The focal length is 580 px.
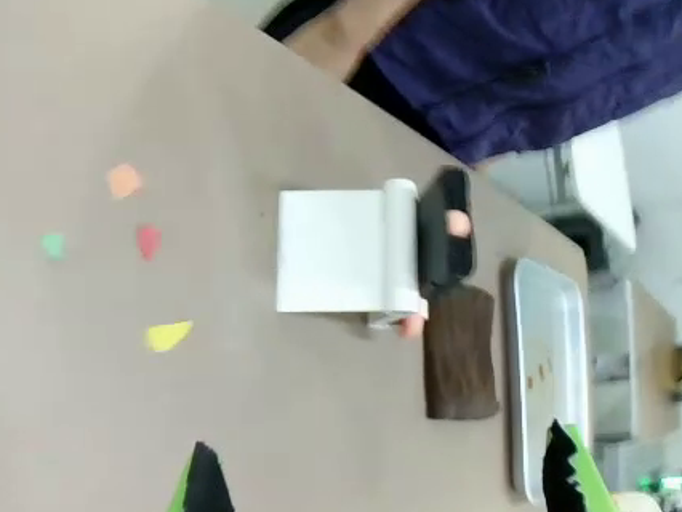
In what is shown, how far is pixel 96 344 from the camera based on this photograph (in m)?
0.334

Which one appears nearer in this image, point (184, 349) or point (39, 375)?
point (39, 375)

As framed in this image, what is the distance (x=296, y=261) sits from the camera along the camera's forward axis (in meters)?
0.466

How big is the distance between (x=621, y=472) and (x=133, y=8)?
2.145 metres

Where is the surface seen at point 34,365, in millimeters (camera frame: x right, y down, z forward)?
(-178, 61, 300)

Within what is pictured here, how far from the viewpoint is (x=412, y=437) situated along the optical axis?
1.871 feet

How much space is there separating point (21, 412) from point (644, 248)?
14.110 ft

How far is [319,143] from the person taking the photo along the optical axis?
532 mm

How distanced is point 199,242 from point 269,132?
0.421 feet

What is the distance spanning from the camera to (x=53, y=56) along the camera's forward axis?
335 mm

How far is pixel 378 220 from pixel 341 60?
0.839 feet

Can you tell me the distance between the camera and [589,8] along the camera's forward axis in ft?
1.694

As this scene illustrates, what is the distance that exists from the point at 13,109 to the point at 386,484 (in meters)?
0.453

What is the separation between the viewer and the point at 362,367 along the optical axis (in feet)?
1.735

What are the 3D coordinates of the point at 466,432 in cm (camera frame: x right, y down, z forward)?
(15.1, 21.0, 65.7)

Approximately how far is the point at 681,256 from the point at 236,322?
405.4cm

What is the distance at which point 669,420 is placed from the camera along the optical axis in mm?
2454

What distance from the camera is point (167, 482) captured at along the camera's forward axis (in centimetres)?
35.3

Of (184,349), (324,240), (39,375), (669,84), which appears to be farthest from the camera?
(669,84)

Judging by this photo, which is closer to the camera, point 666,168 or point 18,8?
point 18,8

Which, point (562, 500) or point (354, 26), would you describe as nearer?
point (562, 500)

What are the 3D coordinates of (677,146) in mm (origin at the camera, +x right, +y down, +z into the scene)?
(2128, -734, 3216)

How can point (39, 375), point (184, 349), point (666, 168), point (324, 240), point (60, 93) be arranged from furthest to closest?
point (666, 168), point (324, 240), point (184, 349), point (60, 93), point (39, 375)
